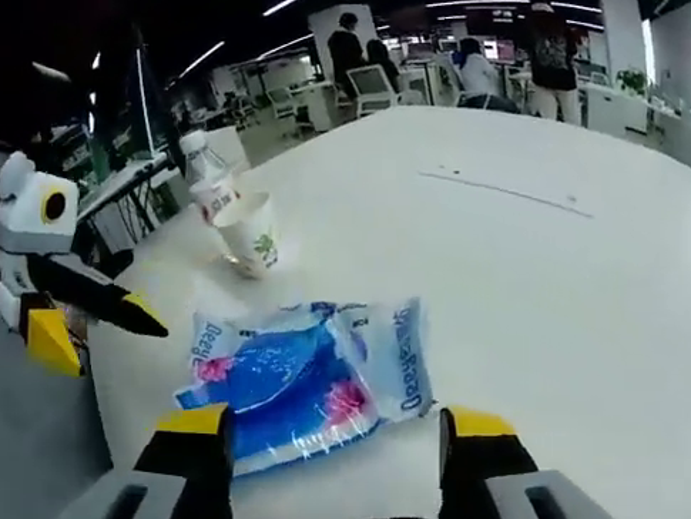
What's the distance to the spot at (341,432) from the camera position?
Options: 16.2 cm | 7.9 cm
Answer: 16.2 cm
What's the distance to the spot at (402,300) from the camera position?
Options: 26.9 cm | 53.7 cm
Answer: 26.9 cm
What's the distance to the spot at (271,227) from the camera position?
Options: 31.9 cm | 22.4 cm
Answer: 31.9 cm
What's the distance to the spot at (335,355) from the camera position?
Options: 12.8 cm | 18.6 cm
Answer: 18.6 cm
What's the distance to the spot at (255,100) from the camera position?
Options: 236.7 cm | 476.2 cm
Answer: 476.2 cm
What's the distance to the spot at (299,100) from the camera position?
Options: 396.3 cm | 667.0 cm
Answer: 396.3 cm
